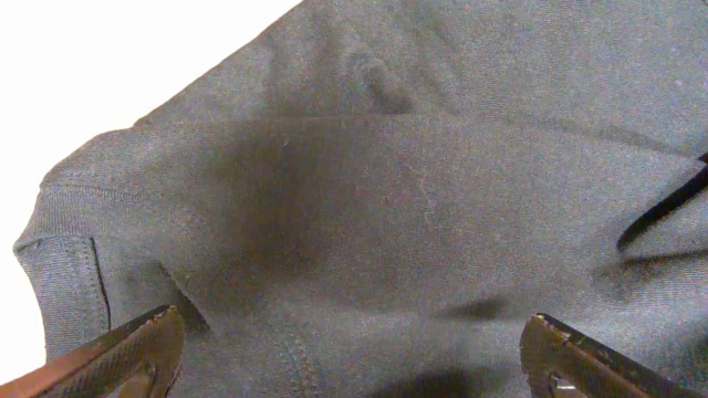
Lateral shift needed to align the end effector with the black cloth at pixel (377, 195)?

11 millimetres right.

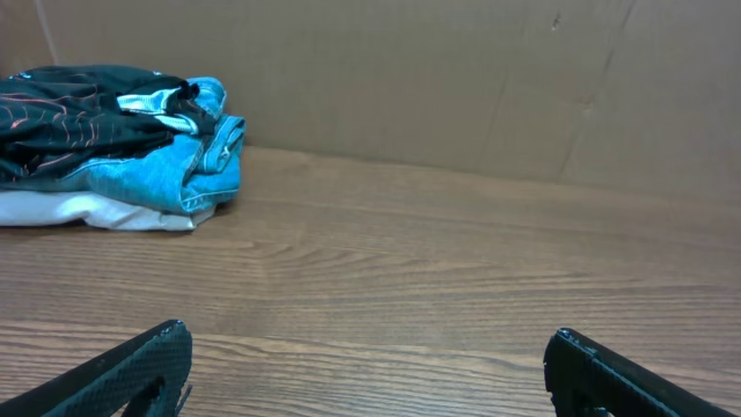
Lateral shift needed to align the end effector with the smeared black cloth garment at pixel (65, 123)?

282 millimetres left.

